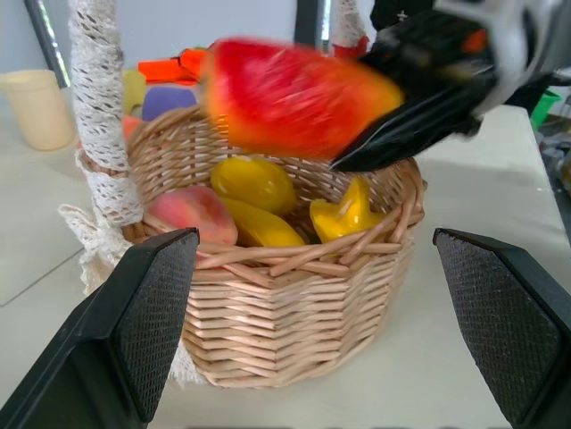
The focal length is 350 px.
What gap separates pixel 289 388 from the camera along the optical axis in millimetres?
207

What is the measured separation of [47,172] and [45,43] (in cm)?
61.8

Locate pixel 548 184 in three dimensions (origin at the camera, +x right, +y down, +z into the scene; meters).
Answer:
(0.309, -0.036, 0.409)

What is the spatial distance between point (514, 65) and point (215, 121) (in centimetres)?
13.4

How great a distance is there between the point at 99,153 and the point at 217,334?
0.098 m

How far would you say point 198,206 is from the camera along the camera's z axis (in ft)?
0.776

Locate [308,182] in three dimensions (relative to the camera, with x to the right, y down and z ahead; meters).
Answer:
(0.020, -0.029, 0.315)

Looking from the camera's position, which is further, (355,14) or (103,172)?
(355,14)

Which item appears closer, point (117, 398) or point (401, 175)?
point (117, 398)

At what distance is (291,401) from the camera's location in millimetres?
201

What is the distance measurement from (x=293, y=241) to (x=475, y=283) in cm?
17.4

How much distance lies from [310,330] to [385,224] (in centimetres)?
6.4

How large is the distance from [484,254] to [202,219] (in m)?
0.183

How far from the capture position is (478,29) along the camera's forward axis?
0.504 feet

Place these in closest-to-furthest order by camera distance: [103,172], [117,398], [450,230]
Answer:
[117,398], [450,230], [103,172]

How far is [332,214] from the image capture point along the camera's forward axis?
217mm

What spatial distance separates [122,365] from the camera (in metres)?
0.061

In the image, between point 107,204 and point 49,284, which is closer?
point 107,204

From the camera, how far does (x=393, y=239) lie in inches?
6.59

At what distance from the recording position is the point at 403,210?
17.2cm

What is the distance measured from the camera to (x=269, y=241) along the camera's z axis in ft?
0.829

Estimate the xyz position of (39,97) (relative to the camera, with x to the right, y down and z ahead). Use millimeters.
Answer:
(-301, -144, 427)

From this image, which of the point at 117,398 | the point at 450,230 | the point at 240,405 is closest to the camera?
the point at 117,398
